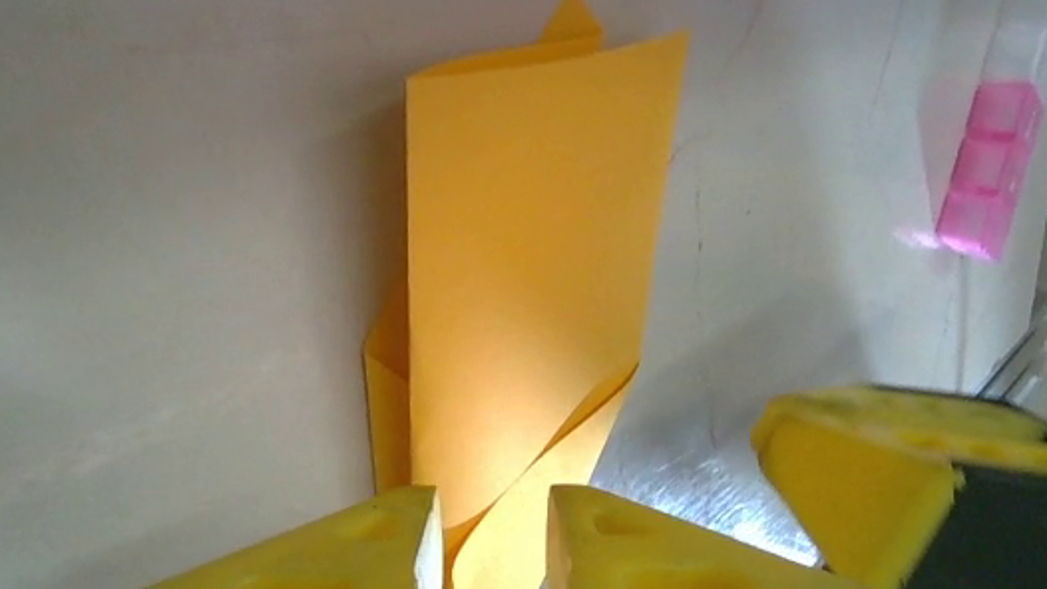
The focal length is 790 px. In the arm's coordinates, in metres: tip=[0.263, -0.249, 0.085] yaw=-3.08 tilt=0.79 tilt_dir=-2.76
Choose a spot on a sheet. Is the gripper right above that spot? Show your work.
Sheet: pixel (530, 255)
Going straight down, the gripper lands at: (231, 370)
Error right in the image ≈ 0.063 m
Error up in the image ≈ 0.012 m
Image right, in the arm's axes = (cos(yaw), sin(yaw)) = (cos(-3.08), sin(-3.08)) = (-0.998, -0.062)
Image up, in the arm's axes = (-sin(yaw), cos(yaw)) = (0.062, -0.998)
Move = error right · image right + error up · image up = 0.063 · (-0.998, -0.062) + 0.012 · (0.062, -0.998) = (-0.062, -0.016) m
Target = tip + move = (0.263, -0.249) + (-0.062, -0.016) = (0.201, -0.265) m
Length of the move = √((-0.062)² + (-0.016)²) = 0.064 m
Lined up (within 0.02 m)? 0.064 ≥ 0.02, so no
